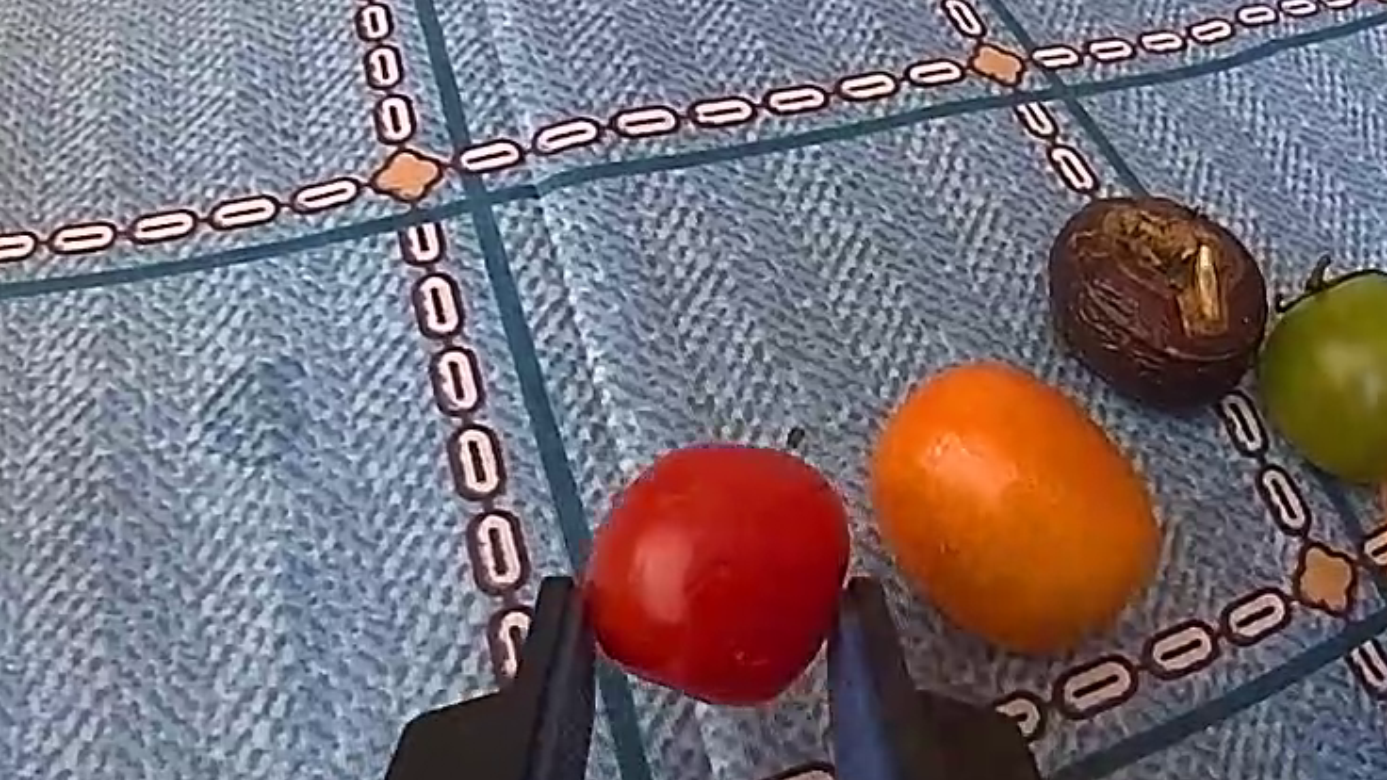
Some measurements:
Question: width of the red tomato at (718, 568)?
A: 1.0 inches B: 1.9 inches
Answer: A

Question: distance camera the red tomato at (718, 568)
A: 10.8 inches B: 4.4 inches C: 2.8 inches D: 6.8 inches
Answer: B

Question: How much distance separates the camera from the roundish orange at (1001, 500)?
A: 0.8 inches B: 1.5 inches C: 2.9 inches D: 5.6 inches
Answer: D

